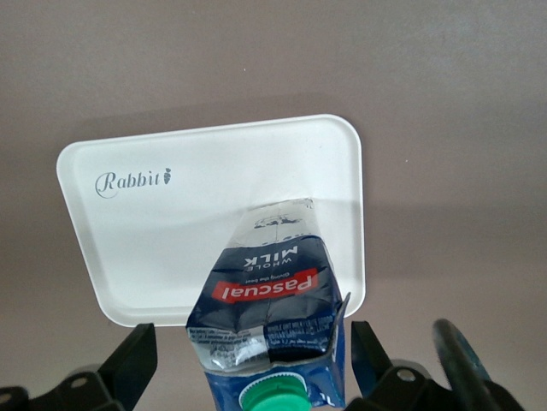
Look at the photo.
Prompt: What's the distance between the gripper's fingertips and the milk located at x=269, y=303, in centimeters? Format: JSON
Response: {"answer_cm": 1.5}

